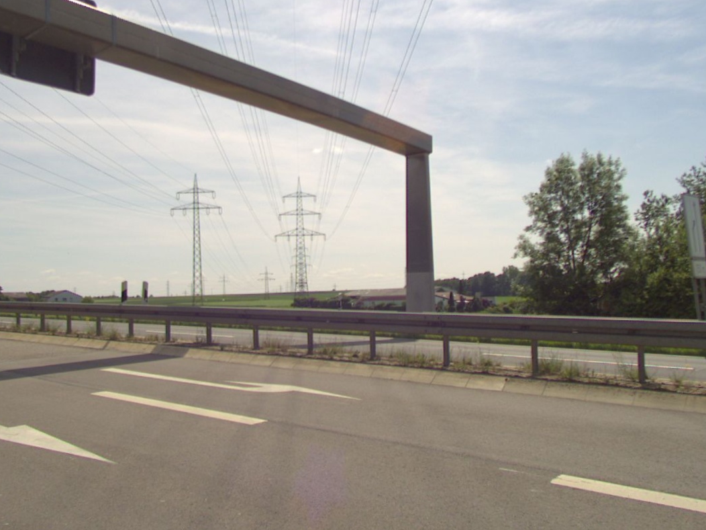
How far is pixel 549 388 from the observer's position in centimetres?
844

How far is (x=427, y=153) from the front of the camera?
22.7 meters

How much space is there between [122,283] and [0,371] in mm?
4192

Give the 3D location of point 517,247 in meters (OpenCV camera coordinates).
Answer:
(9.31, -0.97, 39.58)

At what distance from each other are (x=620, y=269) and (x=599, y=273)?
2.75 meters

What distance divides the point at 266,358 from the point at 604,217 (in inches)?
1185

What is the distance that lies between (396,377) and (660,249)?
30018 millimetres

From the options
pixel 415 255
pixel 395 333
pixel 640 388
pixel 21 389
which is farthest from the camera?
pixel 415 255

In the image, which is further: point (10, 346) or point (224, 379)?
point (10, 346)

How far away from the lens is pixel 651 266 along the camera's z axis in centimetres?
3544

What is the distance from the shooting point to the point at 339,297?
22628 millimetres

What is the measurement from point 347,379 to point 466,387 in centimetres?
168

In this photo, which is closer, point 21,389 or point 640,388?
point 640,388

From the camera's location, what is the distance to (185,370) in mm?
10741

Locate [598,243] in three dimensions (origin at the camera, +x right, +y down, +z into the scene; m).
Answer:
(13.03, -1.11, 37.51)

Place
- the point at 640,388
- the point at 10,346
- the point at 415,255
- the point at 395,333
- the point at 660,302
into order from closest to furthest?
the point at 640,388 < the point at 395,333 < the point at 10,346 < the point at 415,255 < the point at 660,302

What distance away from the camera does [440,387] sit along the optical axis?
911 centimetres

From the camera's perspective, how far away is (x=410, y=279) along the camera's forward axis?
74.6ft

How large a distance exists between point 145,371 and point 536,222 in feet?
103

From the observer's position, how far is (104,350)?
13878 mm

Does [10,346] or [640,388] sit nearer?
[640,388]

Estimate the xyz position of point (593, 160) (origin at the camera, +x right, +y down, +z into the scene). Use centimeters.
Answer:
(1326, -564, 3897)

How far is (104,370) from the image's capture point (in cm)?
1079
